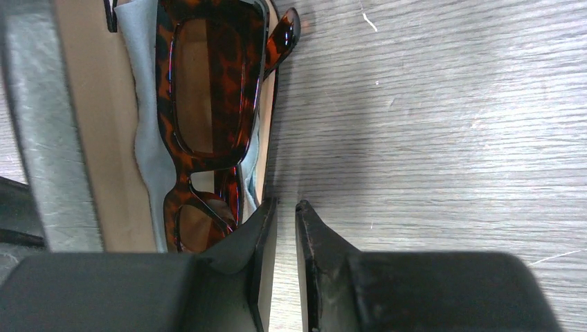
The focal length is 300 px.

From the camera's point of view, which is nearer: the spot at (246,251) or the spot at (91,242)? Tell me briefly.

Closer: the spot at (246,251)

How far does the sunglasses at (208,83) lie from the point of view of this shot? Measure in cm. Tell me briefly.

12.4 centimetres, roughly.

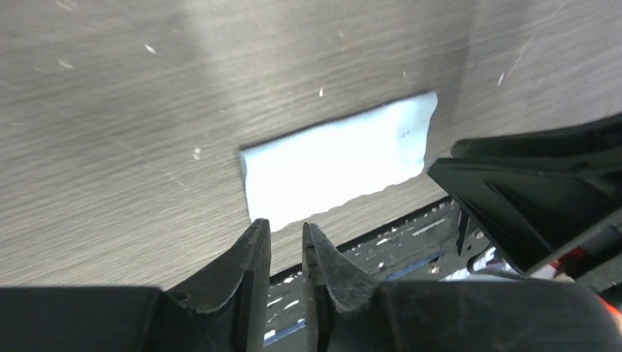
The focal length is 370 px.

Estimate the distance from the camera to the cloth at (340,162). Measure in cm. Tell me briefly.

About 25.0 centimetres from the camera.

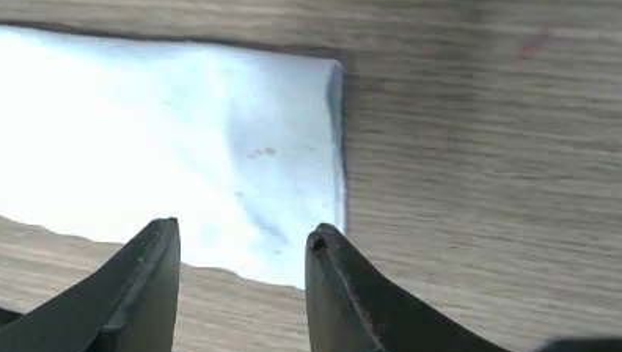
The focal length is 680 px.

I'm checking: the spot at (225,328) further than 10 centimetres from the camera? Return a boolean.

true

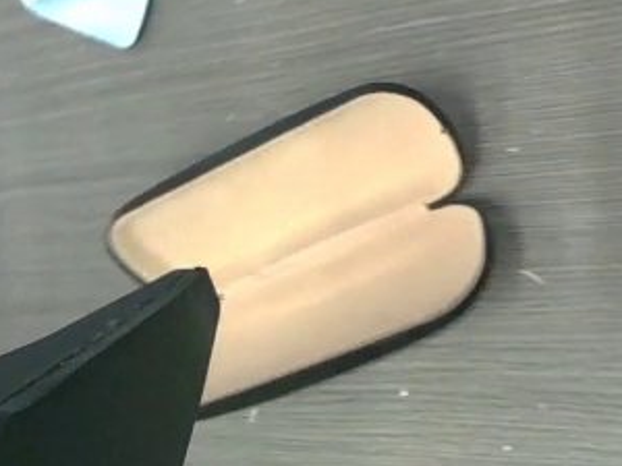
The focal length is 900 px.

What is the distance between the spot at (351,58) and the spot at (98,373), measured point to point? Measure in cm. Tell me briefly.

It comes to 28.6 centimetres.

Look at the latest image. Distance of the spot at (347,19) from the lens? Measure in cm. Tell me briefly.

It's about 38.3 centimetres away.

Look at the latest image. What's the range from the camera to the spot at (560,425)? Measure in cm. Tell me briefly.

I'd say 34.2 centimetres.

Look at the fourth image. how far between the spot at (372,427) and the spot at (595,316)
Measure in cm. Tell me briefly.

About 11.1 centimetres.

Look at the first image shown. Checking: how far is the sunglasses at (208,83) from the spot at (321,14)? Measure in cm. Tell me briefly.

Around 5.2 centimetres, point to point.

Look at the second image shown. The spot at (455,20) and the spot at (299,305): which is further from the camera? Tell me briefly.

The spot at (299,305) is further away.

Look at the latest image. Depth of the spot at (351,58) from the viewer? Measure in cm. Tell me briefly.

Approximately 38.3 centimetres.

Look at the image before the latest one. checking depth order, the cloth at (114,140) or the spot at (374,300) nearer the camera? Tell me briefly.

Closer: the spot at (374,300)

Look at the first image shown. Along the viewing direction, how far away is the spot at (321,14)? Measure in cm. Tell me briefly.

The depth is 11.3 centimetres.

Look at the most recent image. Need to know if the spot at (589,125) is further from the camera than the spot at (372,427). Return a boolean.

false

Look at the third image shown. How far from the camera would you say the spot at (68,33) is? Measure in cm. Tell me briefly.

I'd estimate 17.4 centimetres.

